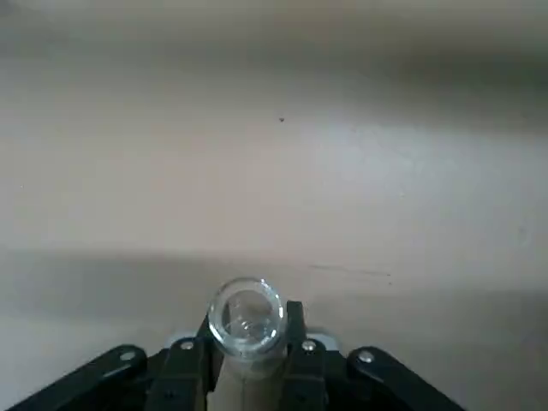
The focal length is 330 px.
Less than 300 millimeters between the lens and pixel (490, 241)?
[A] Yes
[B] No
A
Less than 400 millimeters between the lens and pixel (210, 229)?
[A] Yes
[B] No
A
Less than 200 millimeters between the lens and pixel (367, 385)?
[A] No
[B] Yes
B
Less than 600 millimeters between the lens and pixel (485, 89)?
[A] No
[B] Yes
B
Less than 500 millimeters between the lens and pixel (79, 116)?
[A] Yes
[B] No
A
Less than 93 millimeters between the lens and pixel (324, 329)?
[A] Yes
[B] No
B
